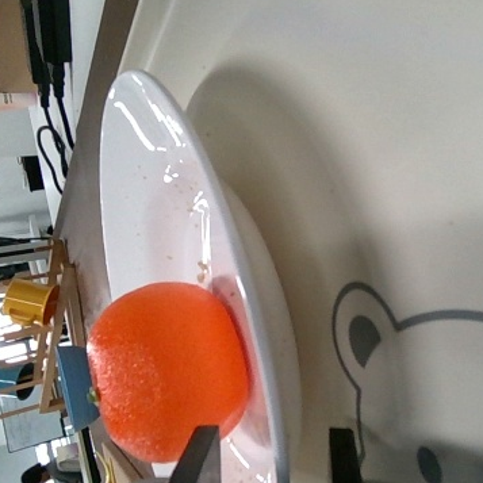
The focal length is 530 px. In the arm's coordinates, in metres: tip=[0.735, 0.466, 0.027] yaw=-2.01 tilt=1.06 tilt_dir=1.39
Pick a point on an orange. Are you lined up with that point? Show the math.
Orange: at (168, 371)
Going straight down, the gripper lands at: (291, 452)
Error right in the picture ≈ -0.058 m
Error up in the picture ≈ 0.007 m
Picture right, in the arm's axes = (cos(yaw), sin(yaw)) = (cos(-2.01), sin(-2.01)) = (-0.425, -0.905)
Picture up, in the arm's axes = (-sin(yaw), cos(yaw)) = (0.905, -0.425)
Move = error right × picture right + error up × picture up = -0.058 × (-0.425, -0.905) + 0.007 × (0.905, -0.425) = (0.031, 0.050) m
Goal = tip + move = (0.735, 0.466) + (0.031, 0.050) = (0.766, 0.516) m
Distance to move = √(0.031² + 0.050²) = 0.059 m
Lined up (within 0.02 m)? 0.059 ≥ 0.02, so no
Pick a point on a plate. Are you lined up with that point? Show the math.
Plate: at (172, 229)
Going straight down, the gripper lands at: (291, 452)
Error right in the picture ≈ -0.128 m
Error up in the picture ≈ 0.044 m
Picture right, in the arm's axes = (cos(yaw), sin(yaw)) = (cos(-2.01), sin(-2.01)) = (-0.425, -0.905)
Picture up, in the arm's axes = (-sin(yaw), cos(yaw)) = (0.905, -0.425)
Move = error right × picture right + error up × picture up = -0.128 × (-0.425, -0.905) + 0.044 × (0.905, -0.425) = (0.094, 0.097) m
Goal = tip + move = (0.735, 0.466) + (0.094, 0.097) = (0.829, 0.563) m
Distance to move = √(0.094² + 0.097²) = 0.135 m
Lined up (within 0.02 m)? 0.135 ≥ 0.02, so no
